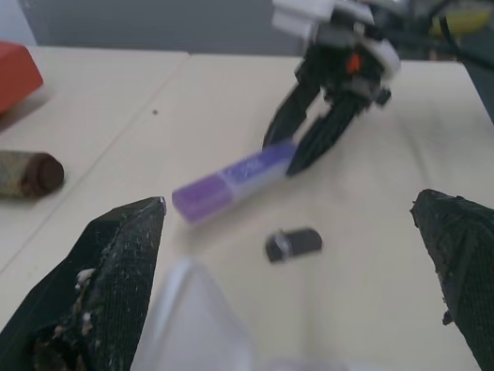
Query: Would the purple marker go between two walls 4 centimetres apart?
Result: yes
